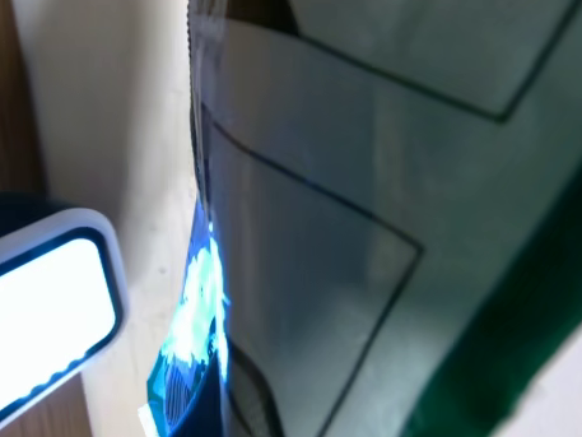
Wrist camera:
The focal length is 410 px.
> Would you say the spot at column 111, row 373 is behind the spot at column 37, row 322, depth-wise, from the camera's view?
Yes.
> Find the depth of the spot at column 107, row 85. Measure in cm.
The spot at column 107, row 85 sits about 21.1 cm away.
> For the spot at column 98, row 235 and the spot at column 170, row 189, which is farther from the camera?
It would be the spot at column 170, row 189.
